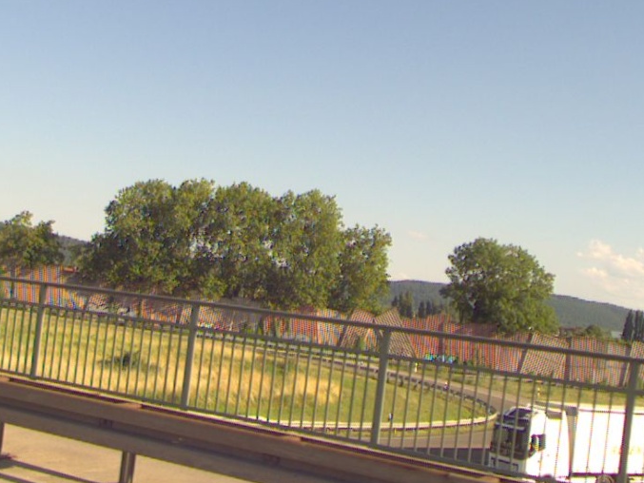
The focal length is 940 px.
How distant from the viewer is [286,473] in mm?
5744

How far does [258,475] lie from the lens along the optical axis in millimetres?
5739

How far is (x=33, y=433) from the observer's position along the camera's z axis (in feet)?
21.6

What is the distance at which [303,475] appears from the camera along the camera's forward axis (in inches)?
222

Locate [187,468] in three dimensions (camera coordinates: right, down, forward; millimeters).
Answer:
(-912, 1420, 5969)

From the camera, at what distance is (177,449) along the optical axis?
6.09 meters

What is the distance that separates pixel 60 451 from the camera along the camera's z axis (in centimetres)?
800

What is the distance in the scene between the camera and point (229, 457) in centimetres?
591

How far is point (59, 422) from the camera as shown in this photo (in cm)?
658

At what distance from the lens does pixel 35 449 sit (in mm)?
8011

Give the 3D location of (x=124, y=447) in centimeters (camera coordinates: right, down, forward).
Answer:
(-139, 135, 622)
